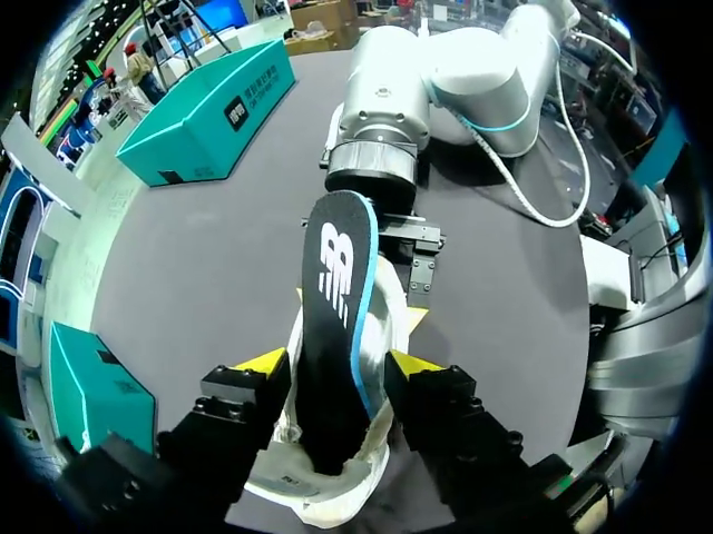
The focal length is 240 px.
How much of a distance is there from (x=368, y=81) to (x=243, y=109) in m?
0.287

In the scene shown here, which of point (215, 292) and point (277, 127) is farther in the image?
point (277, 127)

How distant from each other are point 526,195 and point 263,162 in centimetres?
43.3

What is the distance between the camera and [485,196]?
0.282 metres

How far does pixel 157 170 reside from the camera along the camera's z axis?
34.2cm

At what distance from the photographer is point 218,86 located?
0.849ft

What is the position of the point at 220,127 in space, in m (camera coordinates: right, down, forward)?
(-0.214, -0.233, 0.302)

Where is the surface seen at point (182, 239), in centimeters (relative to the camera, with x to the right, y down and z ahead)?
(-28.3, -4.5, 32.9)

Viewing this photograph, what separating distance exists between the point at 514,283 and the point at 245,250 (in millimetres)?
351

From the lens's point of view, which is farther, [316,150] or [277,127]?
[277,127]

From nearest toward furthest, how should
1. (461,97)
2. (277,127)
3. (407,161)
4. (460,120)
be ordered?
1. (407,161)
2. (461,97)
3. (460,120)
4. (277,127)

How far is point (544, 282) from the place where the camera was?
229 mm

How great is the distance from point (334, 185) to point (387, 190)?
36 mm

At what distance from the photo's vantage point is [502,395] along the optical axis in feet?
0.634

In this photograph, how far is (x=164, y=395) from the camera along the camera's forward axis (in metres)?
0.238

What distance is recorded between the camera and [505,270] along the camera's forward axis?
244mm

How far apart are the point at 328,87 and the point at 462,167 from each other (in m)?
0.370

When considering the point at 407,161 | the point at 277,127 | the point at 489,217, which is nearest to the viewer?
the point at 407,161

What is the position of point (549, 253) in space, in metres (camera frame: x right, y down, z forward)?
(0.282, -0.018, 0.240)

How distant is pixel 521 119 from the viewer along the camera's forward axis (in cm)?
16.9

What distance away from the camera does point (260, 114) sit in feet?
1.275

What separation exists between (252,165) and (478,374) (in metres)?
0.453

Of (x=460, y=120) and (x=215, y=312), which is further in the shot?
(x=215, y=312)
